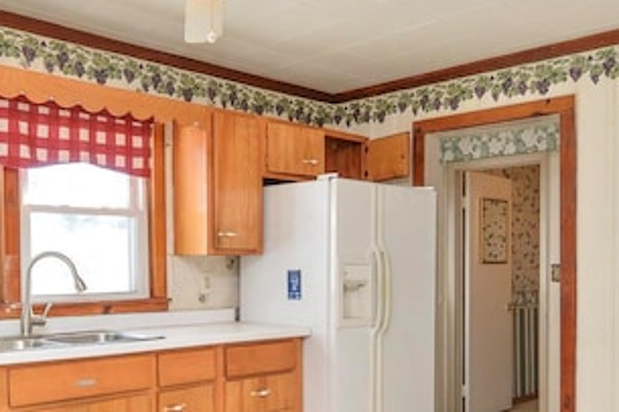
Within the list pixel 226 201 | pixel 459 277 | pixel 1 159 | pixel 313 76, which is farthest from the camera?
pixel 459 277

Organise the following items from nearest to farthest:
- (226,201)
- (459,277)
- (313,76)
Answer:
(226,201) < (313,76) < (459,277)

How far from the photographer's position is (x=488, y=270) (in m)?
5.81

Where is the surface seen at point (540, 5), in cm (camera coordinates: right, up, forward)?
(102, 88, 335)

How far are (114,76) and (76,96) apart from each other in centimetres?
38

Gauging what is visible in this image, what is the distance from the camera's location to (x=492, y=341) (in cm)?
582

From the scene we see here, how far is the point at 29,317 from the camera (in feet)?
10.6

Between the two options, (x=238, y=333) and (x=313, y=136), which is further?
(x=313, y=136)

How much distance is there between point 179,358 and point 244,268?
1.06m

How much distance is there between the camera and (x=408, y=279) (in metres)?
4.11

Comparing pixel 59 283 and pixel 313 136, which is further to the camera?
pixel 313 136

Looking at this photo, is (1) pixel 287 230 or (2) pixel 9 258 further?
(1) pixel 287 230

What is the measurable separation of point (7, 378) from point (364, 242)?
1946mm

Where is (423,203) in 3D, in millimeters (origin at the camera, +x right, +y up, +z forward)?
(656, 3, 4232)

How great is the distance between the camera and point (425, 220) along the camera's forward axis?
4.25 metres

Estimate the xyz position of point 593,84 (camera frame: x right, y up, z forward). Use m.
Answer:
(1.43, 0.60, 3.77)

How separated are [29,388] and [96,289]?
1.03 m

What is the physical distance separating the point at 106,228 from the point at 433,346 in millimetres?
2006

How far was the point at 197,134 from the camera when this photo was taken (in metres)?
3.89

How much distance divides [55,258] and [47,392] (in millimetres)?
940

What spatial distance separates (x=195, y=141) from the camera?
3892 millimetres

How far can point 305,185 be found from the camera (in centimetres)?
387

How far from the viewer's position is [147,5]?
3288 mm
